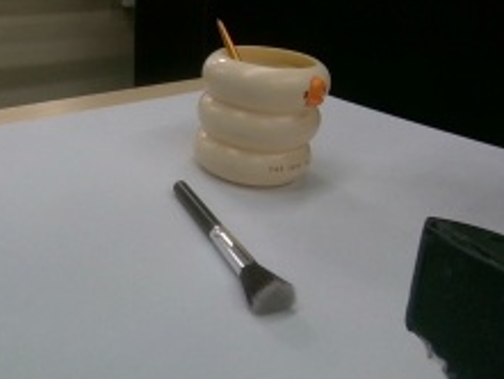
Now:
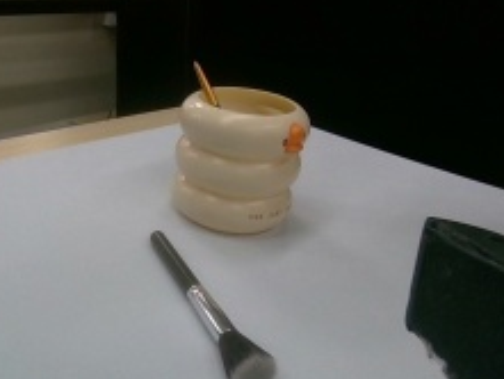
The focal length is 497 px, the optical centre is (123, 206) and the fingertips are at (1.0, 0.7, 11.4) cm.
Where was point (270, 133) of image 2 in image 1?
[291, 85]
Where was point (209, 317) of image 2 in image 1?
[231, 253]
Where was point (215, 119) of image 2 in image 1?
[238, 73]
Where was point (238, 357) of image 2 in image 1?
[259, 284]
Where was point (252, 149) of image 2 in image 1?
[274, 101]
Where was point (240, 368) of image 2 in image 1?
[261, 294]
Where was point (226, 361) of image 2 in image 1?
[248, 290]
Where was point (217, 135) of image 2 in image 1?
[240, 88]
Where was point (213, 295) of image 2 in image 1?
[234, 234]
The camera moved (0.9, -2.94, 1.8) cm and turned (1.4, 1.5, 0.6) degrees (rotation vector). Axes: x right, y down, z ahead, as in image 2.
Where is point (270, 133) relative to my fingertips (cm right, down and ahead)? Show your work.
In image 1: (291, 85)
Lens distortion: small
Corrected for the turn = (291, 85) rotated by (-1.4, -1.5, -0.6) degrees = (275, 97)
Disparity in y = 97 − 133 = -36 px
Pixels from centre = 97 − 206 = -109 px
Depth = (focal length × move down − pixels from centre × move ahead) / disparity = (497 × (-2.94) − (-109) × 1.8) / (-36) = (-1461.18 − (-196.2)) / (-36) = -1264.98 / (-36) = 35.1 cm
Right of the camera = (x − centre x) × depth / focal length = (270 − 123) × 35.1 / 497 = 10.4 cm
Down from the camera = (y − centre y) × depth / focal length = (133 − 206) × 35.1 / 497 = -5.2 cm
From the fingertips = (right, down, depth) − fingertips = (10.4, -5.2, 35.1) − (1.0, 0.7, 11.4) = (9.4, -5.9, 23.7) cm
Would closing now pinch that exact spot? no
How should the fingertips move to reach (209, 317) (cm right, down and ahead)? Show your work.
In image 1: (231, 253)
Lens distortion: small
Corrected for the turn = (231, 253) rotated by (-1.4, -1.5, -0.6) degrees = (218, 264)
Disparity in y = 264 − 317 = -53 px
Pixels from centre = 264 − 206 = 58 px
Depth = (focal length × move down − pixels from centre × move ahead) / disparity = (497 × (-2.94) − 58 × 1.8) / (-53) = (-1461.18 − 104.4) / (-53) = -1565.58 / (-53) = 29.5 cm
Right of the camera = (x − centre x) × depth / focal length = (209 − 123) × 29.5 / 497 = 5.1 cm
Down from the camera = (y − centre y) × depth / focal length = (317 − 206) × 29.5 / 497 = 6.6 cm
From the fingertips = (right, down, depth) − fingertips = (5.1, 6.6, 29.5) − (1.0, 0.7, 11.4) = (4.1, 5.9, 18.1) cm
Would closing now pinch that exact spot? no
